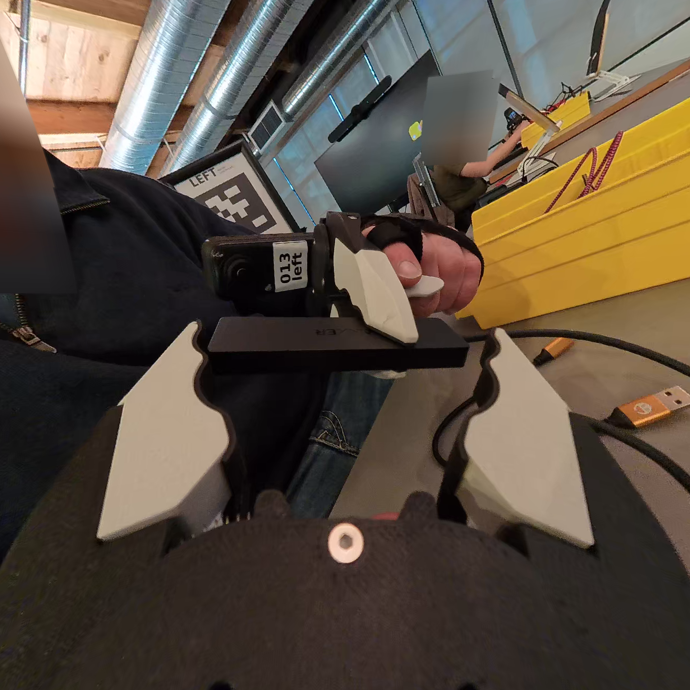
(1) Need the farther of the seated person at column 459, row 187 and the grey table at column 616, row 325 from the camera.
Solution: That would be the seated person.
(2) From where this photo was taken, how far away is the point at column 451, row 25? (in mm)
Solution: Somewhere near 3637 millimetres.
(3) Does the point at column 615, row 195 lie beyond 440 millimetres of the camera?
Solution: No.
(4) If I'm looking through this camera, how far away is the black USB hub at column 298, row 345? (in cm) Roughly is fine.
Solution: Around 11 centimetres.
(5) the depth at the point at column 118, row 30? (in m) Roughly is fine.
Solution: It's roughly 2.37 metres from the lens.
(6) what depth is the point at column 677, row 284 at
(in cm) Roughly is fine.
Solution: I'd estimate 24 centimetres.
